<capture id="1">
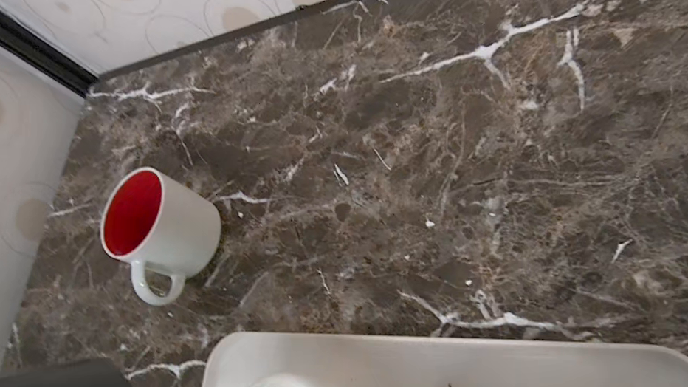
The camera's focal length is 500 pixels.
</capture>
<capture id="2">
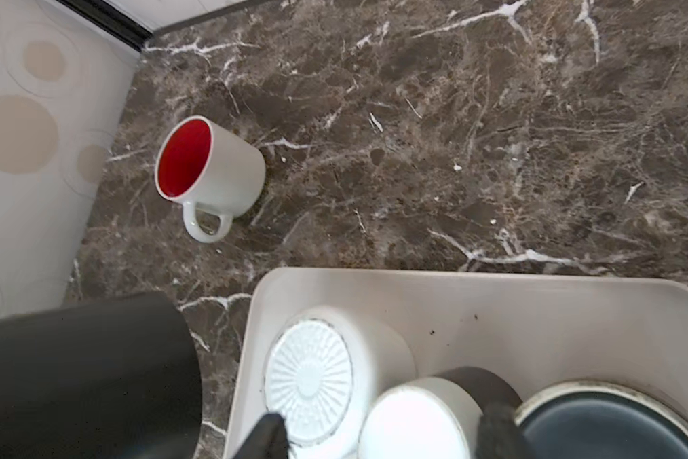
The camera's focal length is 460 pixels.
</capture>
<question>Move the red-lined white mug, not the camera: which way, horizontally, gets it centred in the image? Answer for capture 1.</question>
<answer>Right</answer>
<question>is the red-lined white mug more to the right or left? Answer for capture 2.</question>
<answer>Left</answer>
